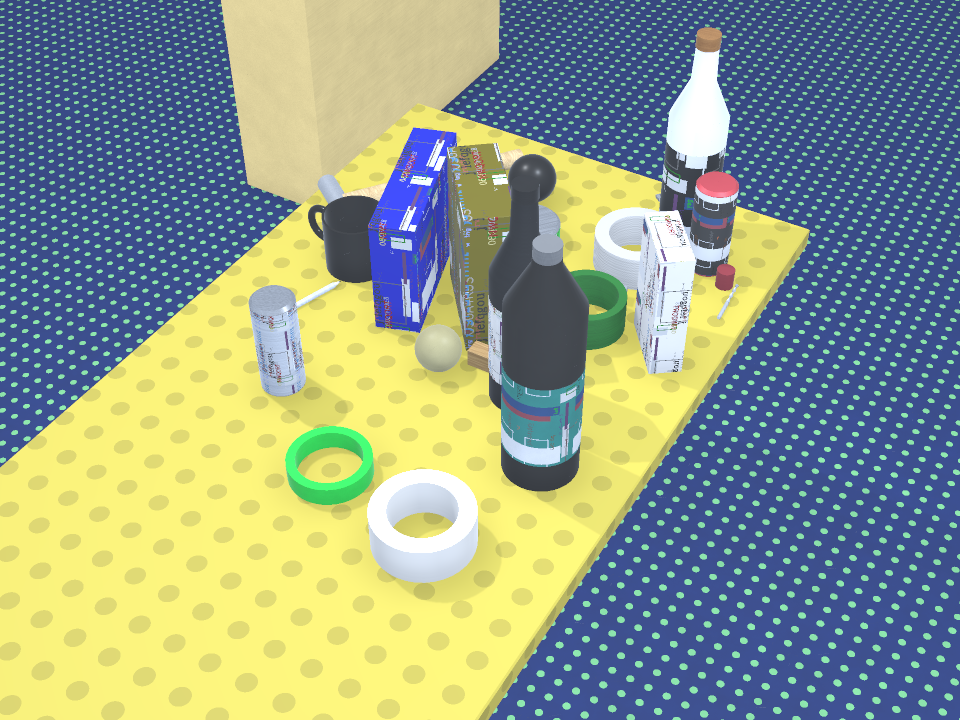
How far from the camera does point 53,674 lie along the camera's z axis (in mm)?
1334

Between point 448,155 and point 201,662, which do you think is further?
point 448,155

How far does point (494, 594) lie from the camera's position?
1.402 m

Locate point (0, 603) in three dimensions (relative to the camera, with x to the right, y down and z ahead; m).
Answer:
(-0.490, 0.249, 1.397)

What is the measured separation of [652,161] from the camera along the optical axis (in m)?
3.059

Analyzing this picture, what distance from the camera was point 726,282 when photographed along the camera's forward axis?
68.73 inches

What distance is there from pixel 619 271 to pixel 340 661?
65.4 centimetres

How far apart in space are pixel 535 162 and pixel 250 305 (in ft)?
1.653

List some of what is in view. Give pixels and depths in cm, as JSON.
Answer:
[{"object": "cylinder", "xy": [725, 277], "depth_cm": 174.0}, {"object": "bottle", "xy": [543, 371], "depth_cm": 138.1}]

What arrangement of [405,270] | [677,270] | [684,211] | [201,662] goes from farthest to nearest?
1. [684,211]
2. [405,270]
3. [677,270]
4. [201,662]

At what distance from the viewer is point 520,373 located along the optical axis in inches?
54.89

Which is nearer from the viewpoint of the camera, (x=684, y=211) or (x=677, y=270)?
(x=677, y=270)

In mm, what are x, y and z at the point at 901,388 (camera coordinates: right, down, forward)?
(777, 53, 2520)

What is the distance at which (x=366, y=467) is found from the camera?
150.0 cm

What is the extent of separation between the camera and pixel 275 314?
1526 mm

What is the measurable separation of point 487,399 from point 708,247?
0.363 m

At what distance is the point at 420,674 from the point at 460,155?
0.628 metres

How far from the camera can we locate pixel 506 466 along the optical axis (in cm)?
150.9
